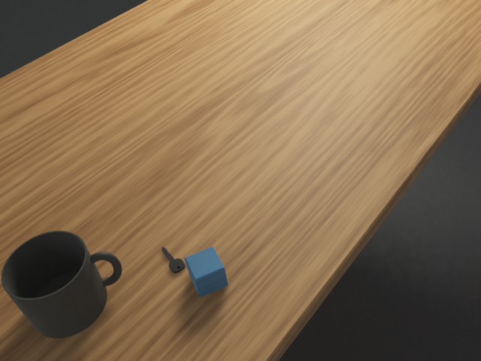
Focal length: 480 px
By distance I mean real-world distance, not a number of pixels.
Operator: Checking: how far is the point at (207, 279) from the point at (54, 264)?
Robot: About 20 cm.
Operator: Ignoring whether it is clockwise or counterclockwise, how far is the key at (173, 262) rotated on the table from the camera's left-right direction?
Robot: About 54°.
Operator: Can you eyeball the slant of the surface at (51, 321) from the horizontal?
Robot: About 89°.
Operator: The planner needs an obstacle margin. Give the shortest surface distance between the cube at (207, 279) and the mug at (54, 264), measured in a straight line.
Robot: About 7 cm.
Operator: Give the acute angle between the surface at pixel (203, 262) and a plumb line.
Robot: About 90°.
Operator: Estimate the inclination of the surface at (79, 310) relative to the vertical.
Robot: About 0°.
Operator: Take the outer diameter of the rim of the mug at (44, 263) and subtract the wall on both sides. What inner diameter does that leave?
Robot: About 9 cm.
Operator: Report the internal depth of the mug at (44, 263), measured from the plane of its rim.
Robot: About 8 cm.
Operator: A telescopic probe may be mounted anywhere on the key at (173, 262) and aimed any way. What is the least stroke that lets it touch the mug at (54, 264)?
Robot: About 6 cm.
